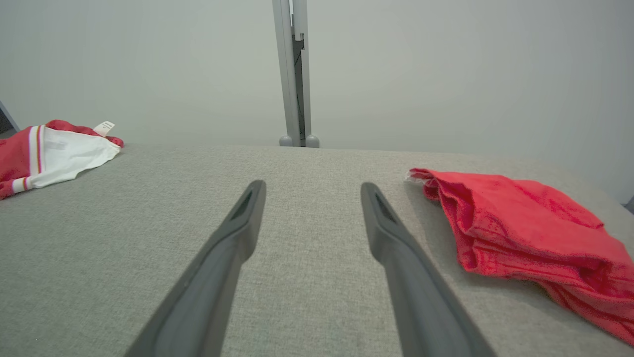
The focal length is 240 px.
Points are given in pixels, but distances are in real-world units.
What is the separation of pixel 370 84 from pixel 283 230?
1.582ft

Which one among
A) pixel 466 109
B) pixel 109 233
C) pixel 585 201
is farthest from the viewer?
pixel 466 109

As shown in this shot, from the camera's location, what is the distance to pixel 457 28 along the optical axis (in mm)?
503

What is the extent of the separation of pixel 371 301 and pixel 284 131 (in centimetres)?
57.0

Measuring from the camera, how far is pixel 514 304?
0.174m

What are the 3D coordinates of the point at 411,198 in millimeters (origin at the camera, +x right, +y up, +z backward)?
(109, -25, -275)

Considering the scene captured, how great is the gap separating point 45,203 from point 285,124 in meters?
0.498

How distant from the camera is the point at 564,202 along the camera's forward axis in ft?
0.740

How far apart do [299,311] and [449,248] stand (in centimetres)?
14.3

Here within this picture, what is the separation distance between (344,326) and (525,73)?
2.209 ft

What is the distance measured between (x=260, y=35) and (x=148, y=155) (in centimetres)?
37.0

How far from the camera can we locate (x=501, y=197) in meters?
0.208

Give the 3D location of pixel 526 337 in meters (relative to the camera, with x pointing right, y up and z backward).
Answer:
(0.143, -0.110, -0.155)

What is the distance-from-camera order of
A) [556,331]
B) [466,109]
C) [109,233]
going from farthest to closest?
1. [466,109]
2. [109,233]
3. [556,331]

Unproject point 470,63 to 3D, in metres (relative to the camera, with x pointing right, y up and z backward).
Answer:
(0.349, 0.253, -0.536)

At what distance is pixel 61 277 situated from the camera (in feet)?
0.653

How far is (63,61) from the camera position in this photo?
65.0 centimetres

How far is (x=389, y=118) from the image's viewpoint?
2.079 feet

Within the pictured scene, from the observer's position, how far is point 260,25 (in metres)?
0.550

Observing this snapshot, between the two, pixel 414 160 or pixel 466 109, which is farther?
pixel 466 109

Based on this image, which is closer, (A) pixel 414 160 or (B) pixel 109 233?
(B) pixel 109 233

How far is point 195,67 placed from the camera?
619 millimetres

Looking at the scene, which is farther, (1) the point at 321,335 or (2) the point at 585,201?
(2) the point at 585,201
